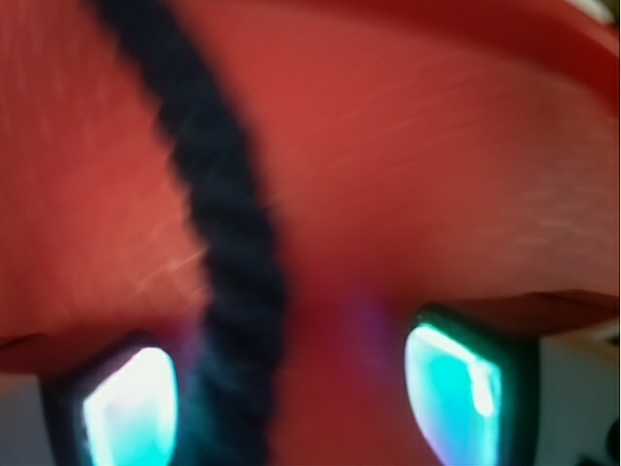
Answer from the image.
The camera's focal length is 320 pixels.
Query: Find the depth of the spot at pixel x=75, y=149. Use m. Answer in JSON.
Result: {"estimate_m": 0.096}
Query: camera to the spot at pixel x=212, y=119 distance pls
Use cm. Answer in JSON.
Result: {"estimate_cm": 10.0}
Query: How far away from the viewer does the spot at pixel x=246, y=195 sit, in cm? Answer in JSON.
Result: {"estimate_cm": 9.9}
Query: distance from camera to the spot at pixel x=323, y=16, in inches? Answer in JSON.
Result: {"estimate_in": 3.9}
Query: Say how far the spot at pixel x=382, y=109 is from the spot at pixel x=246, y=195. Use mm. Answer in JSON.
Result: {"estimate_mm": 51}
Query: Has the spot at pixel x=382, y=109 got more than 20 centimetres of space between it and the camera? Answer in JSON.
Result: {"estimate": false}
